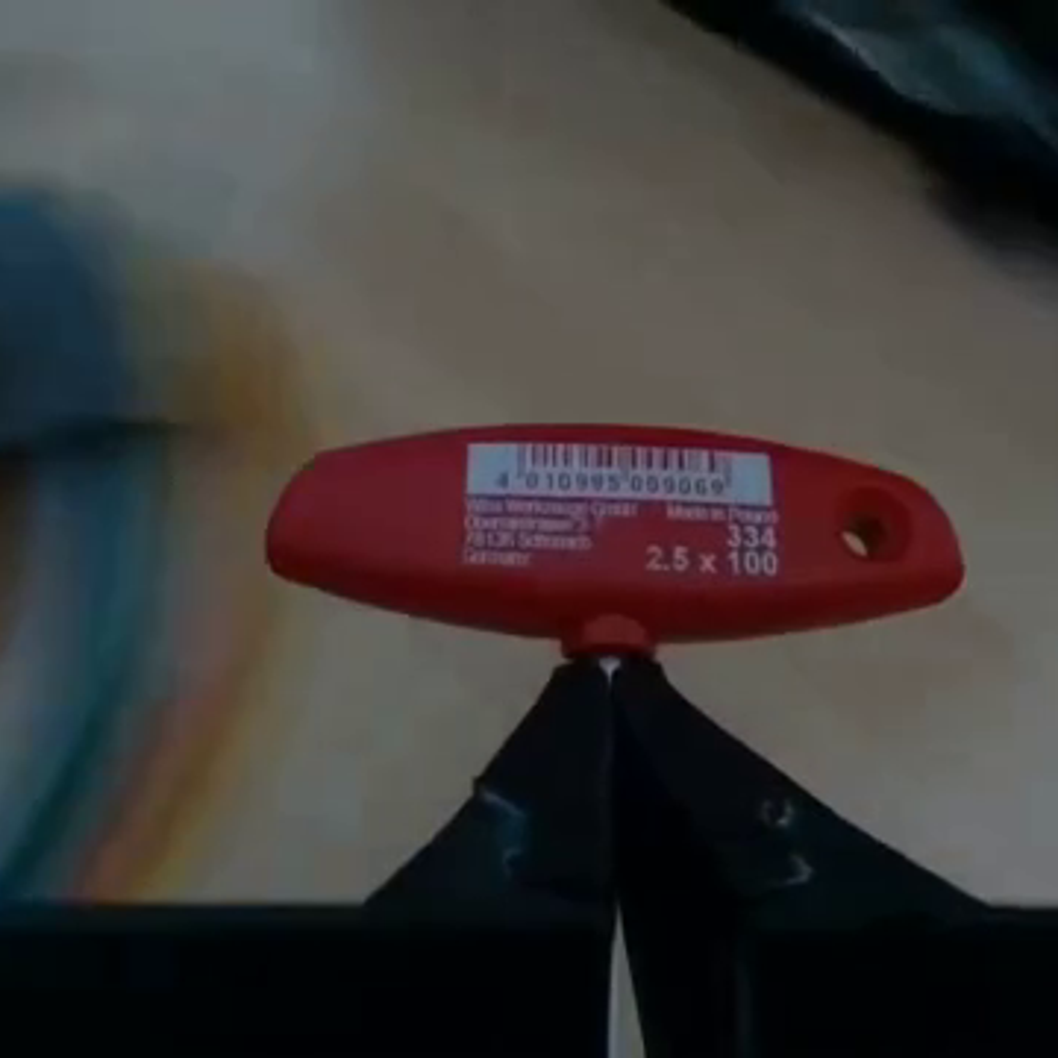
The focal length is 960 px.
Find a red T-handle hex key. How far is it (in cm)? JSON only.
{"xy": [612, 530], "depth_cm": 10.5}
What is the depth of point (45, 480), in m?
0.192
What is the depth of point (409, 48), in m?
0.284
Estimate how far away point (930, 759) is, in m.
0.178
